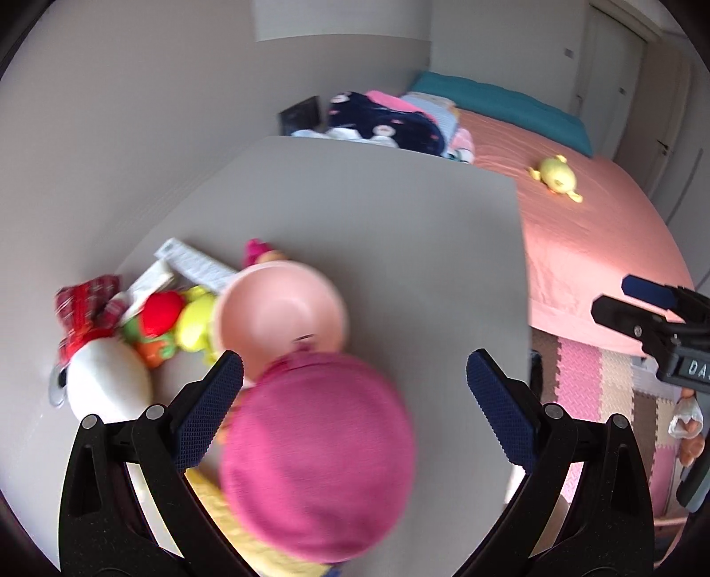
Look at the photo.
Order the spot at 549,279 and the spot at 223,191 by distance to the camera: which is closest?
Between the spot at 549,279 and the spot at 223,191, the one closer to the camera is the spot at 223,191.

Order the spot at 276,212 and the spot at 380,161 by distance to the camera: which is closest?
Between the spot at 276,212 and the spot at 380,161, the one closer to the camera is the spot at 276,212.

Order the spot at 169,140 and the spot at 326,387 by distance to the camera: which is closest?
Between the spot at 169,140 and the spot at 326,387, the one closer to the camera is the spot at 326,387.

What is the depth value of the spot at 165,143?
The distance between the lens and the spot at 165,143 is 0.289 m.

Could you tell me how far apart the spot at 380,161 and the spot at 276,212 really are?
Measured point to point, the spot at 380,161 and the spot at 276,212 are 0.192 m apart.

